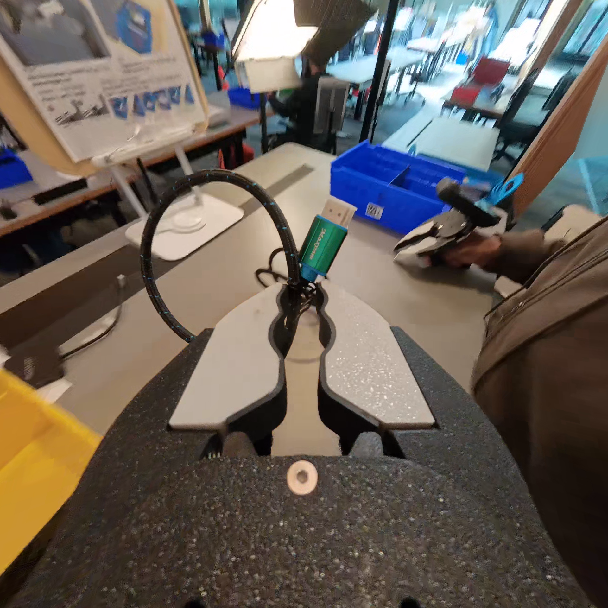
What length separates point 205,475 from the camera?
50mm

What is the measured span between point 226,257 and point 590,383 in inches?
21.47

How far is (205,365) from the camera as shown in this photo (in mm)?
79

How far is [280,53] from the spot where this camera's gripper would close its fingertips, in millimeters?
894

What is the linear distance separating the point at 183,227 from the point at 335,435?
520mm

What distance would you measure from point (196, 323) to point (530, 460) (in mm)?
469

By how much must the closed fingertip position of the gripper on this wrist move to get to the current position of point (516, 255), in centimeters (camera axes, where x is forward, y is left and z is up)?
(31.0, -37.9, 7.6)

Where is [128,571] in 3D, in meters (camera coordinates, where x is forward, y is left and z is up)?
(0.039, 0.027, -0.041)

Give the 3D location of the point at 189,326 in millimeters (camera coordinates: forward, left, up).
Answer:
(423, 190, -38)

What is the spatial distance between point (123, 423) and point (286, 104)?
2.794 m

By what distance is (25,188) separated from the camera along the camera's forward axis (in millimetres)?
1362

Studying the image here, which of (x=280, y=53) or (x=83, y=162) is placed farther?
(x=280, y=53)

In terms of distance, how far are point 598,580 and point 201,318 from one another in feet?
1.707

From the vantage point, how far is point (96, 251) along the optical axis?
1.689 feet

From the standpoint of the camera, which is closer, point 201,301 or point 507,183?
point 201,301

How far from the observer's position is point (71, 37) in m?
0.361

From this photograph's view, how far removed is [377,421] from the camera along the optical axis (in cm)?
6.4

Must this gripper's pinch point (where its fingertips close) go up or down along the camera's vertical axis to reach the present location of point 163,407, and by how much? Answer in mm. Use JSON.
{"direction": "down", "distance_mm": 37}

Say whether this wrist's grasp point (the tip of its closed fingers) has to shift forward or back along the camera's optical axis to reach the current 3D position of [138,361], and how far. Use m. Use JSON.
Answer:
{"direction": "forward", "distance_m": 0.234}

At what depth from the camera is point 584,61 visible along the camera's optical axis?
149.87 inches

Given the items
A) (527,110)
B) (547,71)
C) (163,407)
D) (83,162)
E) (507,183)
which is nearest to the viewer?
(163,407)

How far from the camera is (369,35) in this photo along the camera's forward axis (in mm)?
4713

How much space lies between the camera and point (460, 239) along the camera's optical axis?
47.4cm

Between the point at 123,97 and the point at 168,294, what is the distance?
1.104ft

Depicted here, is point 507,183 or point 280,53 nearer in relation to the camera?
point 280,53

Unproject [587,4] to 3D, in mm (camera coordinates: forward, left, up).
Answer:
(3981, -4420, 4668)

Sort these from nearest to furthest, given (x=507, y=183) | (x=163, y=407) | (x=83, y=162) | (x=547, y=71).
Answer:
(x=163, y=407) → (x=83, y=162) → (x=507, y=183) → (x=547, y=71)
